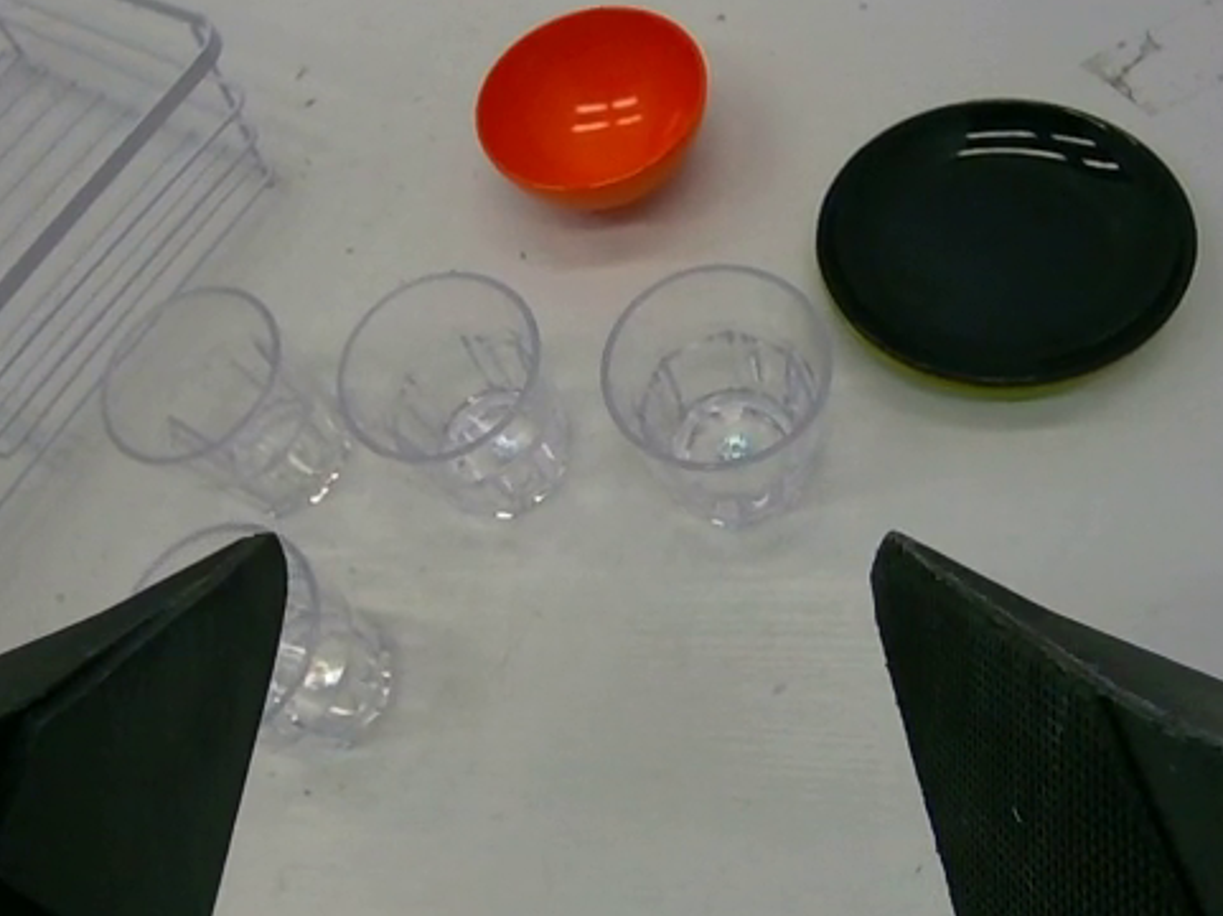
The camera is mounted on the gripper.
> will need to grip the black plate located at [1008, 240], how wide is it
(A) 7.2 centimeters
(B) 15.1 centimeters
(B) 15.1 centimeters
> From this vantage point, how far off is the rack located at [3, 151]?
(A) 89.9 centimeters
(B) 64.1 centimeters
(B) 64.1 centimeters
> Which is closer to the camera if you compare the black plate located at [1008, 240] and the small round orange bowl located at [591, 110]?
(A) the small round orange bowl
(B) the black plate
(B) the black plate
